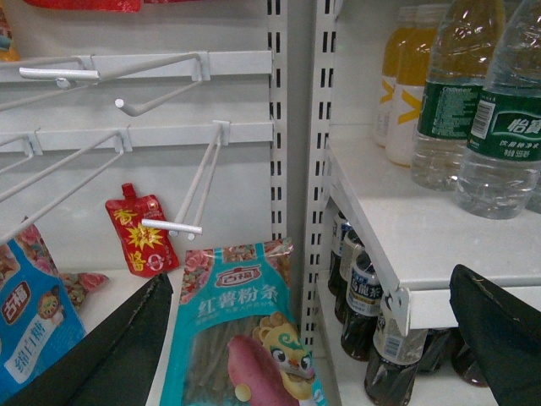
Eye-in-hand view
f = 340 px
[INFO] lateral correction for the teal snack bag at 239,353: Left.
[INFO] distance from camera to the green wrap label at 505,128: 28.6cm.
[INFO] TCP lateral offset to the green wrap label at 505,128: Right 18.6cm.
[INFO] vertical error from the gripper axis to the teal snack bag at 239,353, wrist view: Down 29.4cm.
